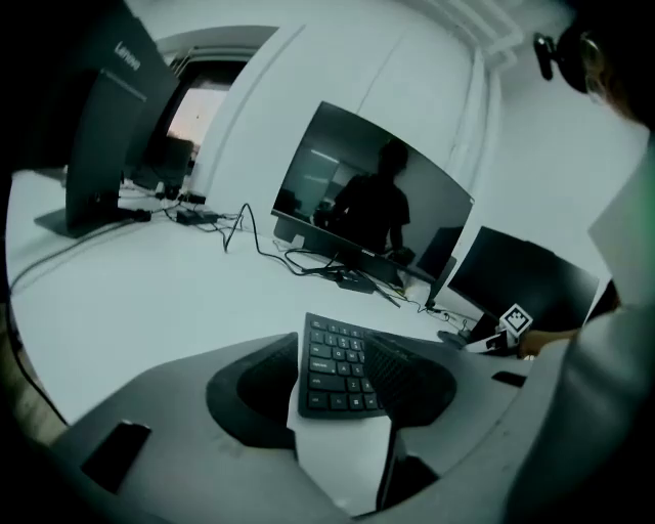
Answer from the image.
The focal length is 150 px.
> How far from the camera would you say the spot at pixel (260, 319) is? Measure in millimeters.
~199 millimeters
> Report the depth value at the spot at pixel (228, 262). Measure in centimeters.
~28.6 centimeters
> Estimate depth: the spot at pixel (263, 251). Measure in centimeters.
~41.4 centimeters
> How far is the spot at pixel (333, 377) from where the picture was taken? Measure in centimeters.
~14.2 centimeters
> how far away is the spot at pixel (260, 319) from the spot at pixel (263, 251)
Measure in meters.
~0.257 meters
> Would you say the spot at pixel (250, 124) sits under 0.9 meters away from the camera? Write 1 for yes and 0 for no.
1
